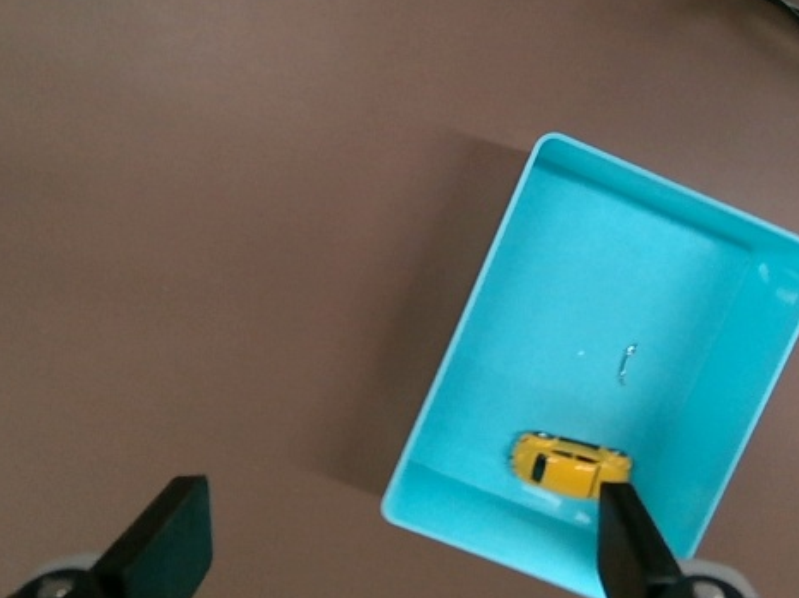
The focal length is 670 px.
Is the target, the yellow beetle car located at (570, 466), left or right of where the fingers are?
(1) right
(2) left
1
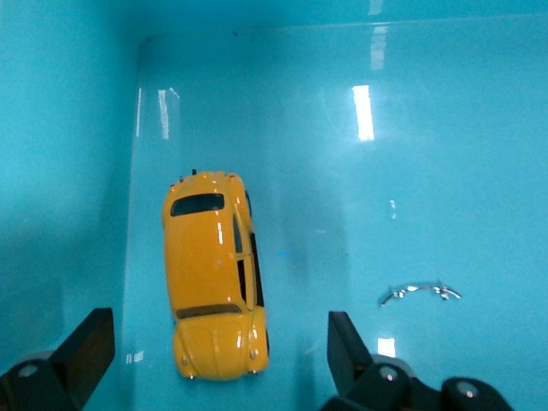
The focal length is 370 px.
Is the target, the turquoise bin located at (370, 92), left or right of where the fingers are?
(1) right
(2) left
1
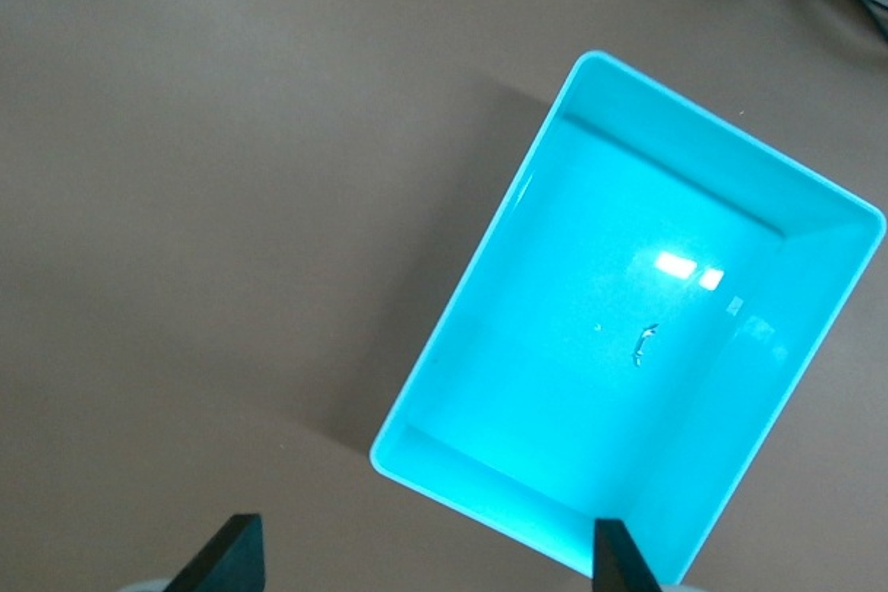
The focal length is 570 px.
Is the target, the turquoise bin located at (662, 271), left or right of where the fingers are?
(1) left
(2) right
2
